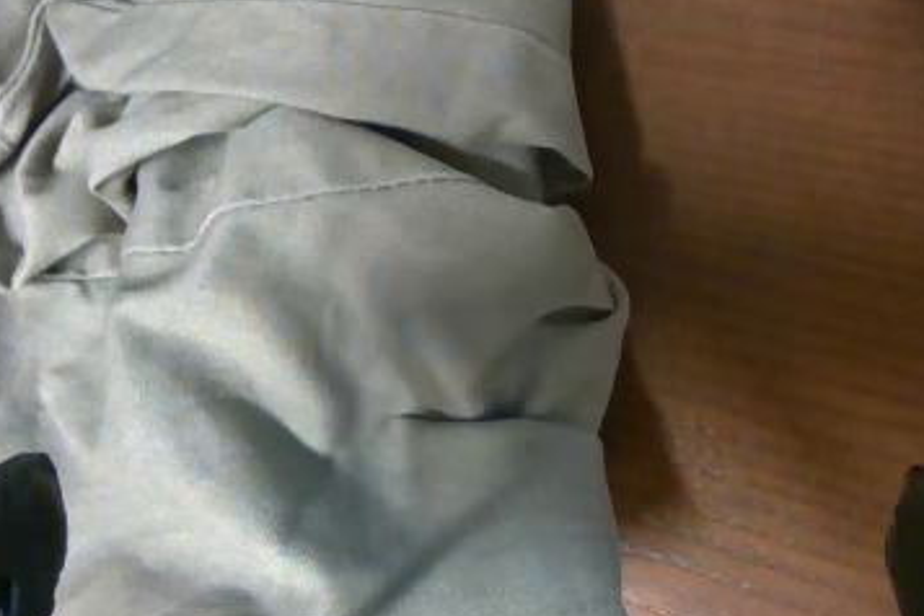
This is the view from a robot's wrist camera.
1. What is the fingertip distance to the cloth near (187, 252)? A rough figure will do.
10 cm
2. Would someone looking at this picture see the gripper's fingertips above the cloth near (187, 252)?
no
